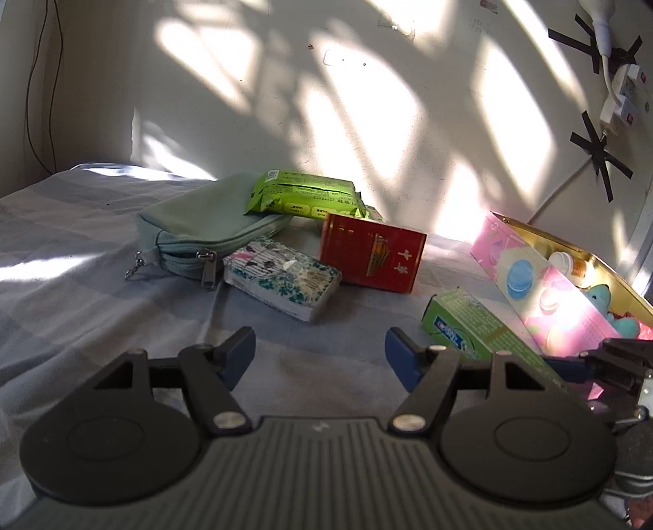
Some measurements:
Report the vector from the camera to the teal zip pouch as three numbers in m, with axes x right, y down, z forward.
-0.102, -0.023, 0.222
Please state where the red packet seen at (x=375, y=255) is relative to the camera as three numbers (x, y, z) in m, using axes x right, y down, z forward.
0.048, -0.006, 0.254
